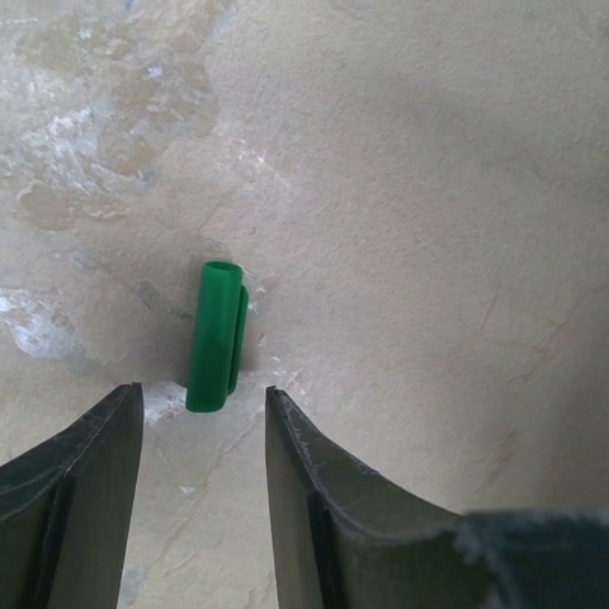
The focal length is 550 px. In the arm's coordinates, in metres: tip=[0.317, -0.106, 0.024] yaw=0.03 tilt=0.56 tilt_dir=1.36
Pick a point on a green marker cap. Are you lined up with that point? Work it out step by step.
Green marker cap: pixel (215, 335)
Going straight down, the gripper lands at: (198, 388)
Gap right in the picture ≈ 0.004 m
Gap up in the picture ≈ 0.016 m
Picture right, in the arm's axes = (cos(yaw), sin(yaw)) = (cos(0.03), sin(0.03)) = (1.000, 0.030)
Picture up, in the arm's axes = (-sin(yaw), cos(yaw)) = (-0.030, 1.000)
Move = gap right × picture right + gap up × picture up = 0.004 × (1.000, 0.030) + 0.016 × (-0.030, 1.000) = (0.004, 0.016) m
New position = tip + move = (0.317, -0.106) + (0.004, 0.016) = (0.321, -0.090) m
Length of the move = √(0.004² + 0.016²) = 0.016 m
Lined up (within 0.02 m)? 0.016 < 0.02, so yes
